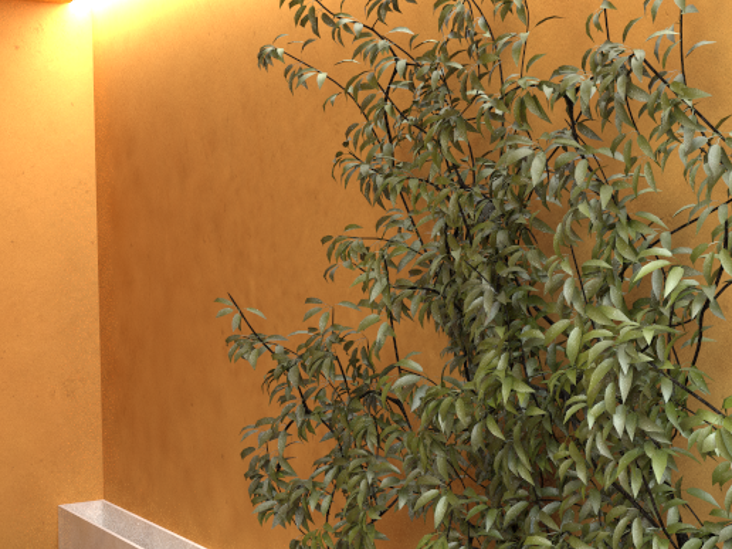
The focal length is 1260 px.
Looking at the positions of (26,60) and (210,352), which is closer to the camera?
(210,352)

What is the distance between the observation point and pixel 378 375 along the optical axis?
11.8ft

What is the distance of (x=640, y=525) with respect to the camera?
271cm

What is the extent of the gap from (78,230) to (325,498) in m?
3.20

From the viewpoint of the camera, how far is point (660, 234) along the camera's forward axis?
294 cm

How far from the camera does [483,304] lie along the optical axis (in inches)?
124

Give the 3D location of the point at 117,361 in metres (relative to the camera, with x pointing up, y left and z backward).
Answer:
(-0.44, 1.26, -6.33)

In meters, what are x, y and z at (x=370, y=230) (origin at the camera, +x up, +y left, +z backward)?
(0.15, -0.02, -4.26)

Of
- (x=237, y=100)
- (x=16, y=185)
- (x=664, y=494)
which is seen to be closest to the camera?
(x=664, y=494)

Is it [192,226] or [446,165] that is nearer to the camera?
[446,165]

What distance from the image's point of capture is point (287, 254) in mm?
4760

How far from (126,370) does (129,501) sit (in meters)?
0.65

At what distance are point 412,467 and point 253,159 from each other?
6.43ft

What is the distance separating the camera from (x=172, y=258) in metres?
5.69

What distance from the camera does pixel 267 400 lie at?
4.94 metres

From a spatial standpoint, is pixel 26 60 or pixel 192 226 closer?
pixel 192 226

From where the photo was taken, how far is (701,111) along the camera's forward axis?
3.02 m

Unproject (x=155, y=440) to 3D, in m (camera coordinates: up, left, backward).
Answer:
(-0.79, 1.00, -5.92)

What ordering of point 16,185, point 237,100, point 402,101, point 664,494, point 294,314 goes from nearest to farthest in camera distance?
point 664,494, point 402,101, point 294,314, point 237,100, point 16,185

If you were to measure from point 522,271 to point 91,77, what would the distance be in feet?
13.5

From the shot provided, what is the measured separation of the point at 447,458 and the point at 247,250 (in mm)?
2019

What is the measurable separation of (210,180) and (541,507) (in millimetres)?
2483

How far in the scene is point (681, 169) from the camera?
10.1 feet
